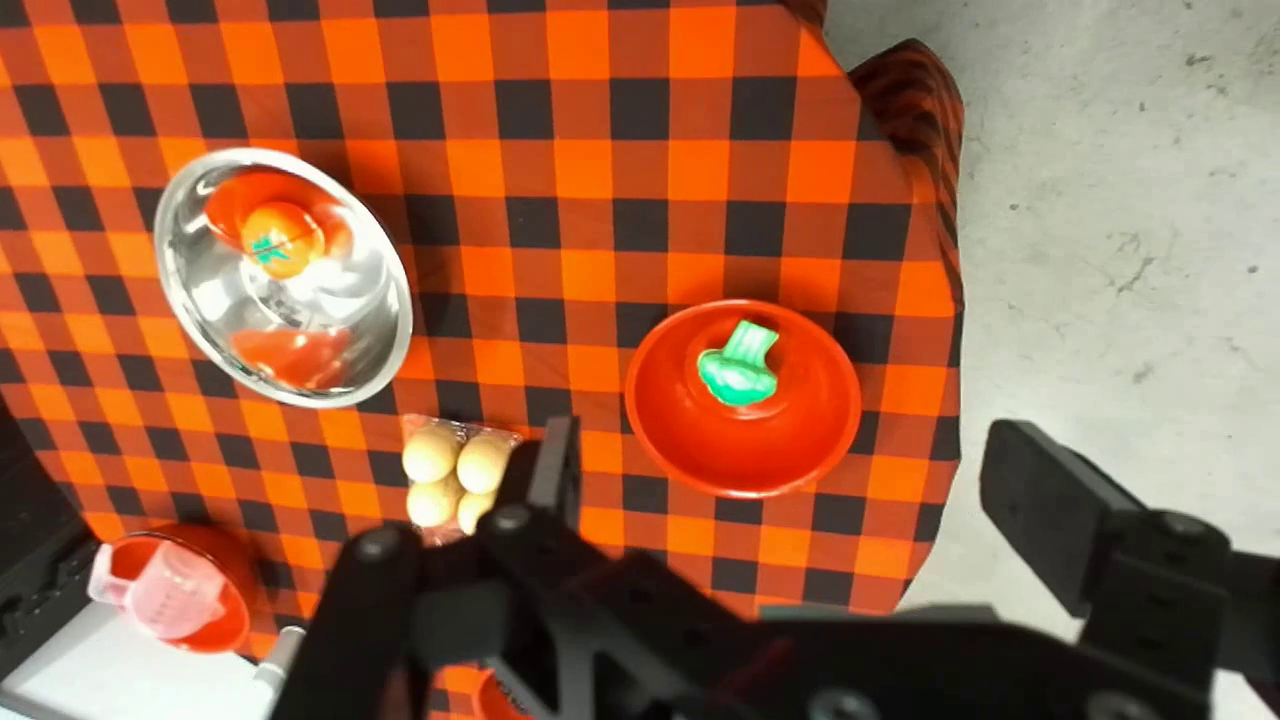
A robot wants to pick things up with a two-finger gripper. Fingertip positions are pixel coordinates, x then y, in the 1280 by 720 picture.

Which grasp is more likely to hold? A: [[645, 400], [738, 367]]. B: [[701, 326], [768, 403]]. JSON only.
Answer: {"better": "B", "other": "finger_hits_object"}

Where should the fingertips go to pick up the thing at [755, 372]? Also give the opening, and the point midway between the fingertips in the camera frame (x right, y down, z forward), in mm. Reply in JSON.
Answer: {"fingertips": [[688, 348], [793, 366]], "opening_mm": 77, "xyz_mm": [72, -3, 538]}

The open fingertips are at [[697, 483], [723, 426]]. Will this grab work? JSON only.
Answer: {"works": true}

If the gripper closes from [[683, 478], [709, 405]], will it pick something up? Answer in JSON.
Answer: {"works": true}

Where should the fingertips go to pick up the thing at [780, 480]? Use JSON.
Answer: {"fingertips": [[772, 392], [870, 410]]}

